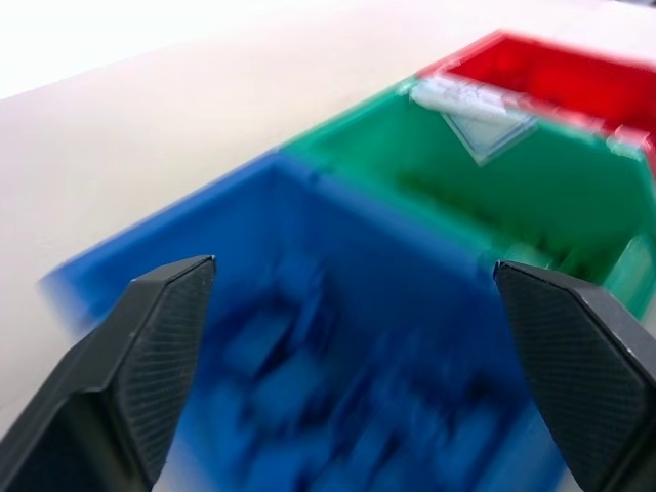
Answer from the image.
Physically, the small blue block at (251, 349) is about 1.3 inches in length.
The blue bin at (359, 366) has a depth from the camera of 7.1 inches.
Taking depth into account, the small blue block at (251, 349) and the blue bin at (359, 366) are 2.0 inches apart.
